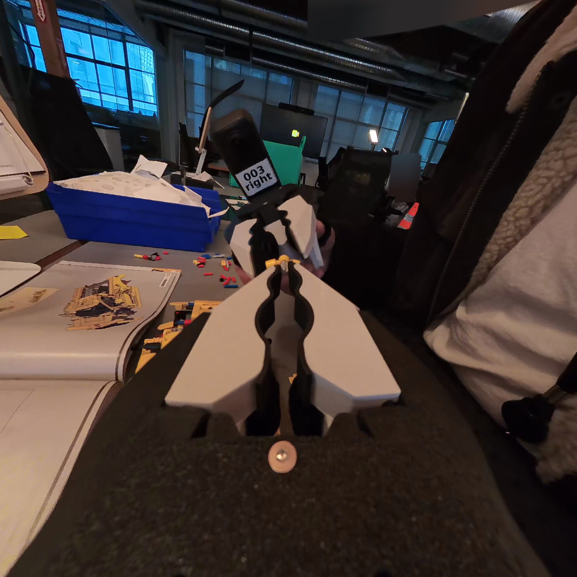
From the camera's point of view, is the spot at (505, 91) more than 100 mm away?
Yep.
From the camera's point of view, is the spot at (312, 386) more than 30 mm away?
Yep.
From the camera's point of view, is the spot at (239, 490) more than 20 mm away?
Yep.
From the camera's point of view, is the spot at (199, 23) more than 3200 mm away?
Yep.
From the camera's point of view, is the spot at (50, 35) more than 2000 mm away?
Yep.
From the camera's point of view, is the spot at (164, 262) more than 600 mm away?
Nope.
